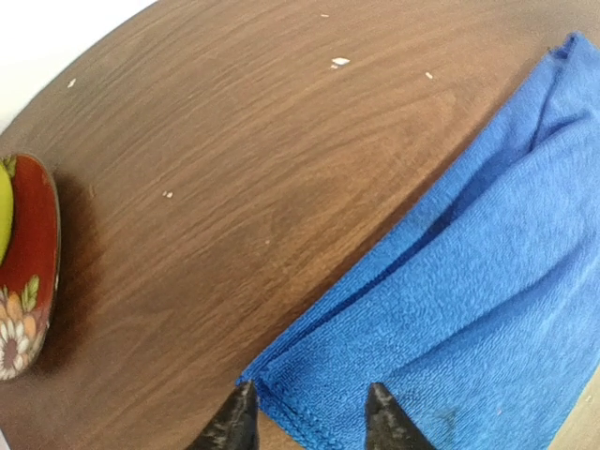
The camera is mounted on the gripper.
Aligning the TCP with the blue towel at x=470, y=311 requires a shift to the right.
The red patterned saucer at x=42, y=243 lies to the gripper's left.
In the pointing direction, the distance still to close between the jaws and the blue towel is 4 cm.
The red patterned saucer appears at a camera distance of 15 cm.
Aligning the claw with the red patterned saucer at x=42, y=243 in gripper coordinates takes 16 cm to the left and 2 cm up.
